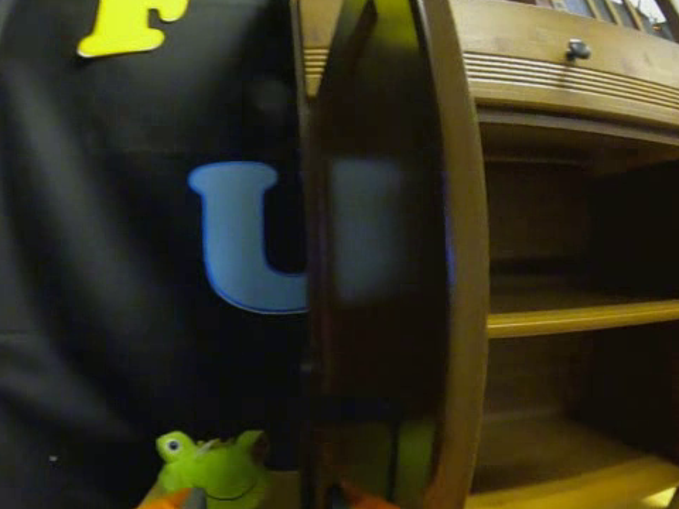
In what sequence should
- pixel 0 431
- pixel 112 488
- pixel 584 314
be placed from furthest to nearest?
pixel 112 488, pixel 0 431, pixel 584 314

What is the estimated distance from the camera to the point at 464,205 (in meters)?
0.112

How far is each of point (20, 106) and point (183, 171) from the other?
39.2 centimetres

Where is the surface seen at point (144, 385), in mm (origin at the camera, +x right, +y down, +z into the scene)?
(-372, 290, 785)

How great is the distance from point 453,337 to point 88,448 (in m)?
0.947

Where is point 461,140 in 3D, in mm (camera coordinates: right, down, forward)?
(33, -34, 112)

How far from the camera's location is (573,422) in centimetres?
73.3

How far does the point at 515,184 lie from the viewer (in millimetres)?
761

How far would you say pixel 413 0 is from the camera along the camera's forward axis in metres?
0.113

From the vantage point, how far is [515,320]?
415 mm

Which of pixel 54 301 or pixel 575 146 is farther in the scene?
pixel 54 301

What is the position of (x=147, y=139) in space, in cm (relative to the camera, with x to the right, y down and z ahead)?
(-35.3, -25.4, 77.5)

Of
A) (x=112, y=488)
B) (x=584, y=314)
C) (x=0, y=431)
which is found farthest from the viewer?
(x=112, y=488)

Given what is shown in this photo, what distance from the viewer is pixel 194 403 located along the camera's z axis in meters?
0.809

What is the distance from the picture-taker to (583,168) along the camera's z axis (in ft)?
2.493

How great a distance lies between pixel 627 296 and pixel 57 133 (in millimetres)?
1047

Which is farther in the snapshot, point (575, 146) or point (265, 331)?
point (265, 331)

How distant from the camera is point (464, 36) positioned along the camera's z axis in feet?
1.303

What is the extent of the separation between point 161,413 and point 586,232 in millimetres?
913

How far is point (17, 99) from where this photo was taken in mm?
699

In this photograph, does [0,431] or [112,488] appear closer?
[0,431]

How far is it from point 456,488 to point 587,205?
2.666 ft

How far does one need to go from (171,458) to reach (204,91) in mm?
727
